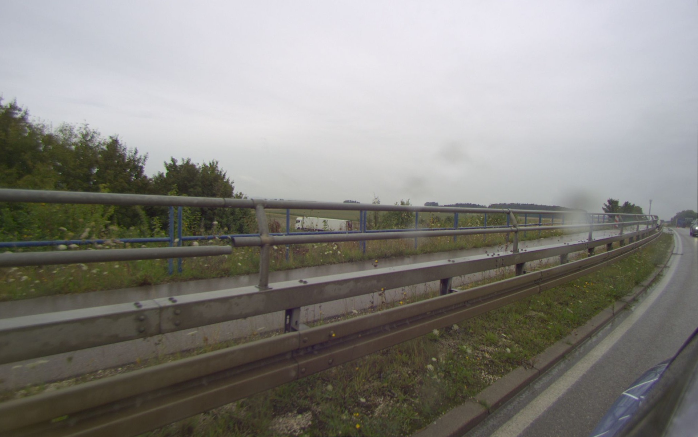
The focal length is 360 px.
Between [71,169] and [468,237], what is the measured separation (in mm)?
21596

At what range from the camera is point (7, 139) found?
18.8 m

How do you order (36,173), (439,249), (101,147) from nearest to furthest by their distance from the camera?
(439,249), (36,173), (101,147)

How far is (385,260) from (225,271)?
3687 mm

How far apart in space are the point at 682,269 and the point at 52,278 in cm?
1420

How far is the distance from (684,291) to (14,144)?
90.8 feet

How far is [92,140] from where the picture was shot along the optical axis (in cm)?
2132

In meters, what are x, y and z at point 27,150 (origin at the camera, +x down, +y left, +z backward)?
(-3.32, 17.27, -19.64)

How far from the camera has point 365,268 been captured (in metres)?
6.86

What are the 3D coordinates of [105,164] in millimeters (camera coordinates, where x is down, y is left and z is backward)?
(-2738, 13693, -20697)

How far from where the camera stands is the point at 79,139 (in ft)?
66.4

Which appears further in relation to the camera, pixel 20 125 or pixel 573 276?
pixel 20 125

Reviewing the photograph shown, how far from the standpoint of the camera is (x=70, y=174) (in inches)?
830

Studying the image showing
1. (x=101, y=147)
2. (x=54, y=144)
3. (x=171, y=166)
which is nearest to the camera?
(x=54, y=144)

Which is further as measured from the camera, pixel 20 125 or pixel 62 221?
pixel 20 125

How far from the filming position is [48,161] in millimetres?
20937

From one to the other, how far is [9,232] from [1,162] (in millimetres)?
13874

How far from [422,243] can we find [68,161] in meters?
20.1

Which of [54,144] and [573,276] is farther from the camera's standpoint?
[54,144]

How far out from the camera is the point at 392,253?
8.58 meters

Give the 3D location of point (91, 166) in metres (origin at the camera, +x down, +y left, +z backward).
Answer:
(-2.73, 15.08, -21.52)

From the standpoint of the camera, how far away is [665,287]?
7510mm

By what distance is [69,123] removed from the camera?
20.0m
